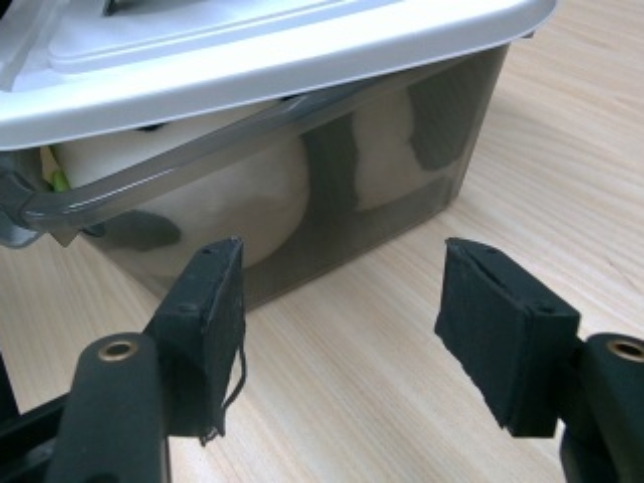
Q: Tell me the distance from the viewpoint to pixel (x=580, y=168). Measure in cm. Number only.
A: 28.7
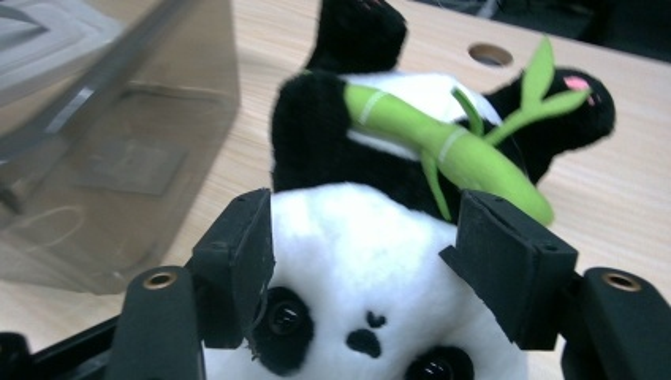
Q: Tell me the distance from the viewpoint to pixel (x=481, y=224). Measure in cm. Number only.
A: 8.6
